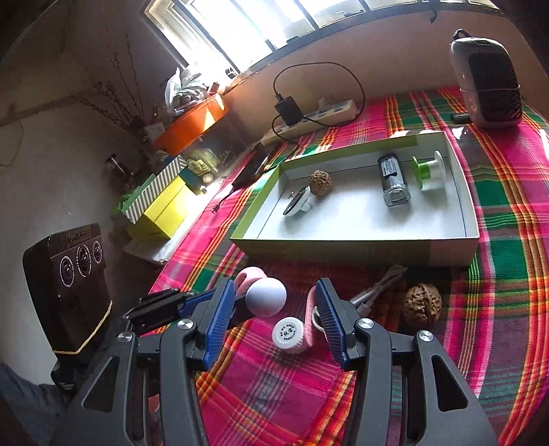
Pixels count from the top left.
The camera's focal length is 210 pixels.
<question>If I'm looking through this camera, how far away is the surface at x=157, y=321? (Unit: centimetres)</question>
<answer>14.0</answer>
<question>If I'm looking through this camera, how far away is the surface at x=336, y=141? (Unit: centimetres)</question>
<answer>34.1</answer>
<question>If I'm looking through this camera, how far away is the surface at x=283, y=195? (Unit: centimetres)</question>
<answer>31.0</answer>
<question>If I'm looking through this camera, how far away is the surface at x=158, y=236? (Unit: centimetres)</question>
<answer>52.2</answer>
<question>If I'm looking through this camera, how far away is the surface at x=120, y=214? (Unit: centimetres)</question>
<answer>42.7</answer>
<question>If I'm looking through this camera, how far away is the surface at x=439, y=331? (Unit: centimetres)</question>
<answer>9.5</answer>
